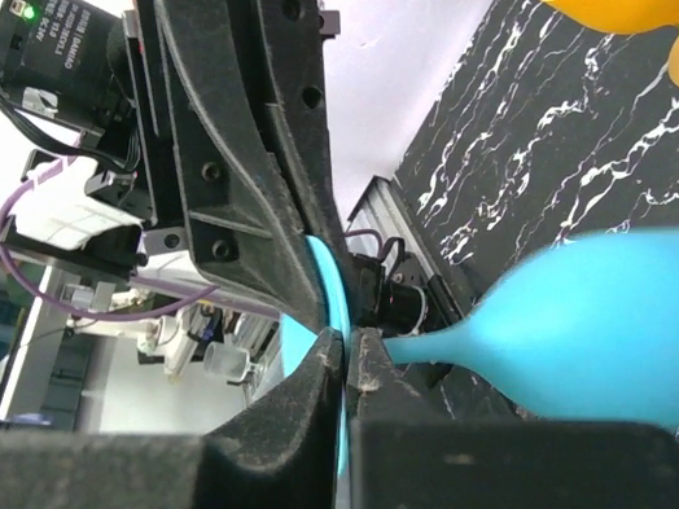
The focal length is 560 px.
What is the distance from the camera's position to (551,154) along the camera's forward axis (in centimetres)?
57.3

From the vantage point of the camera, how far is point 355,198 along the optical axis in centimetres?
93.8

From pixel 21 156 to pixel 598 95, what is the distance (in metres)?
0.711

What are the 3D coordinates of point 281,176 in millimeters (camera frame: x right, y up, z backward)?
(-18, 24, -179)

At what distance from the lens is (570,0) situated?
1.232 ft

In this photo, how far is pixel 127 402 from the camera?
8.750 feet

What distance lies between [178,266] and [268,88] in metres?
0.688

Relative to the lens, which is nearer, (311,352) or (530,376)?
(311,352)

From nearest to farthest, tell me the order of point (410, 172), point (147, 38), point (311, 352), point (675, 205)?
point (311, 352), point (147, 38), point (675, 205), point (410, 172)

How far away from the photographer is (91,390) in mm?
2614

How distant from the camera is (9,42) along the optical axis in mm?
240

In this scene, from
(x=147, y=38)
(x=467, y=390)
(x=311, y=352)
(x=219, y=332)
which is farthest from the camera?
(x=219, y=332)

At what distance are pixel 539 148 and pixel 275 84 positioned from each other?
467 mm

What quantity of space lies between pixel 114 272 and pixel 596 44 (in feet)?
1.763

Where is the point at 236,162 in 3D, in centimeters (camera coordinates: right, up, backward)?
(-3.2, 2.9, -17.9)

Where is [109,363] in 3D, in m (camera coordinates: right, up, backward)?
(-1.086, -0.518, -2.722)

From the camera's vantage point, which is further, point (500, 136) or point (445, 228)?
point (445, 228)

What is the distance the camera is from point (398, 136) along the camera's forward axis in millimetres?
874

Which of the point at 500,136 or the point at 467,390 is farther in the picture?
the point at 500,136

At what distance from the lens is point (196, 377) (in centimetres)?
290.2

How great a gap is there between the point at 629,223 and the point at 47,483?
0.507m

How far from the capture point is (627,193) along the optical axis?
47.2 centimetres

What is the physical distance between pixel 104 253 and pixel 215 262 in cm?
38.1
